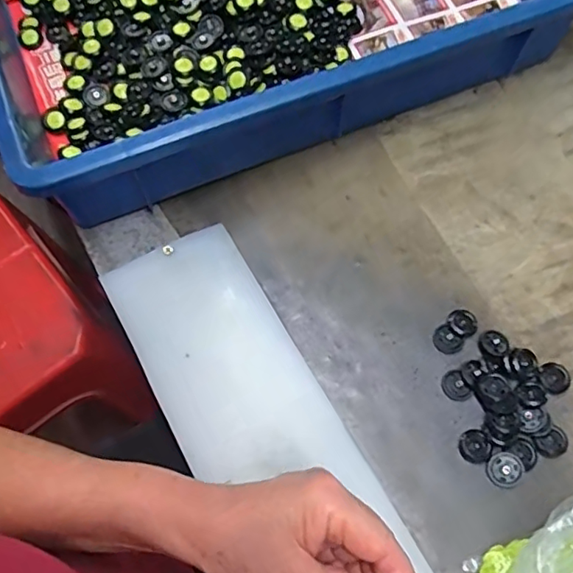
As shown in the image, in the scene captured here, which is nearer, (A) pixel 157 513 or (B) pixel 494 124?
(A) pixel 157 513

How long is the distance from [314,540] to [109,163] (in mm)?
244

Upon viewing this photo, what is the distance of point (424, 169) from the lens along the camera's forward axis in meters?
0.42

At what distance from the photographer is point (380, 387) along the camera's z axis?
35.4 cm

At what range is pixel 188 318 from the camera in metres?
0.36

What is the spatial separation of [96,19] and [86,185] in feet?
0.65

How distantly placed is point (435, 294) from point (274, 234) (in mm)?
122

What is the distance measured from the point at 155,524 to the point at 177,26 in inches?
14.60

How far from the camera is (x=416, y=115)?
0.44m

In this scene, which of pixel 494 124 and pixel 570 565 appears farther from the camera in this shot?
pixel 494 124

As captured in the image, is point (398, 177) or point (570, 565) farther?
point (398, 177)

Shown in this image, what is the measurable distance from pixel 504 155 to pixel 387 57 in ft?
0.41

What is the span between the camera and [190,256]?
38.4cm

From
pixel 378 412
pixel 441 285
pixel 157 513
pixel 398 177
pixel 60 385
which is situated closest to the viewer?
pixel 157 513

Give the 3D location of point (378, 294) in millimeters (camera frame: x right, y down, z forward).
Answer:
(64, 6, 384)

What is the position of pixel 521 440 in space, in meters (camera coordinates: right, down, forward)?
(0.144, 0.094, 0.331)

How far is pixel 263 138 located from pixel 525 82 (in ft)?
0.73

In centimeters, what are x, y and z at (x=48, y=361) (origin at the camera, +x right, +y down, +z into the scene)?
(-23.4, 7.4, 54.6)

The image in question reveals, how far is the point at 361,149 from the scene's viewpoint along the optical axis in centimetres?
43.4

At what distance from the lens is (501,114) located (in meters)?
0.44

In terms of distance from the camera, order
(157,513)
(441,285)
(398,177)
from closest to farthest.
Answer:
1. (157,513)
2. (441,285)
3. (398,177)

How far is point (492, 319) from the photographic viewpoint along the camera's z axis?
1.215 feet

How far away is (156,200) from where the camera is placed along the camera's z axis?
16.10 inches
